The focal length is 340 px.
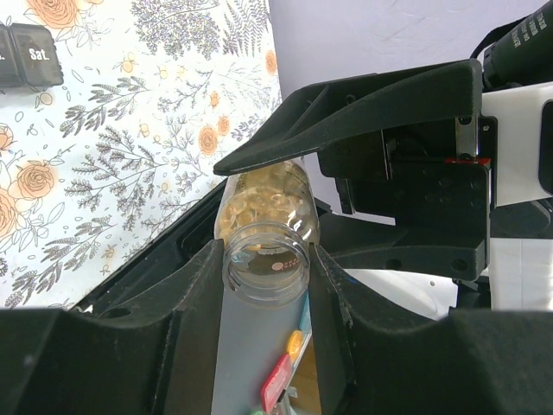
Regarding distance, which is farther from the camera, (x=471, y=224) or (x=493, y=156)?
(x=471, y=224)

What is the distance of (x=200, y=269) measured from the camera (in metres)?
0.108

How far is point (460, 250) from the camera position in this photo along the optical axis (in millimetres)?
167

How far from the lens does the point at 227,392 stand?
0.279ft

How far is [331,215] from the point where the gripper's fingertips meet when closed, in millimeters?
91

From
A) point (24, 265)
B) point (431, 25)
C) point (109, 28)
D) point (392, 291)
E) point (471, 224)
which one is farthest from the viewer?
point (431, 25)

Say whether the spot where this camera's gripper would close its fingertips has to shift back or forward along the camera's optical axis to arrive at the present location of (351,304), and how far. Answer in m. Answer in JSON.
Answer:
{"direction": "back", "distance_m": 0.068}

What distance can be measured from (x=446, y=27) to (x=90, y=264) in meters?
0.562

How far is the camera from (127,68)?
32.4 cm

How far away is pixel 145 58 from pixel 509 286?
1.434ft

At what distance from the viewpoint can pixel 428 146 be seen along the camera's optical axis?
16.2 cm

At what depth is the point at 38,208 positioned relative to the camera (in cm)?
26.6

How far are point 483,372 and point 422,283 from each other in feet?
1.415

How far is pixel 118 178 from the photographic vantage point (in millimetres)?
330

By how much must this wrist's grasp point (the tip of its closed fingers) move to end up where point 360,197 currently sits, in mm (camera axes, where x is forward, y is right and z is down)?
(64, 59, -26)

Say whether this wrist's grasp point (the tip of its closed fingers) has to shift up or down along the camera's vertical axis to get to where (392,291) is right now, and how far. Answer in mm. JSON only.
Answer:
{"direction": "down", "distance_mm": 83}

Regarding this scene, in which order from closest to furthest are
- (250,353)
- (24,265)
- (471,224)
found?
(471,224), (24,265), (250,353)

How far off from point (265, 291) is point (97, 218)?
0.788 ft

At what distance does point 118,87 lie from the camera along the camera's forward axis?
1.045 feet

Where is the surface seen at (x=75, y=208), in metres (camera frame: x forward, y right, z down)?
(0.294, -0.170, -0.002)

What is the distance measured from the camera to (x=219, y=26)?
17.30 inches

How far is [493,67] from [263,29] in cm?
42.2

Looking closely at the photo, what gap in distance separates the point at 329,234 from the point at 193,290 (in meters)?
0.127

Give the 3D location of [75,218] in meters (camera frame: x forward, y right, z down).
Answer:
(0.295, -0.170, 0.007)

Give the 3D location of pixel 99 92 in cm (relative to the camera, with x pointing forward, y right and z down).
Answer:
(30.2, -15.3, -10.6)

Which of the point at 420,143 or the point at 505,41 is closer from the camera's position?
the point at 420,143

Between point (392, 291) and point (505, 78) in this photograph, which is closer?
point (505, 78)
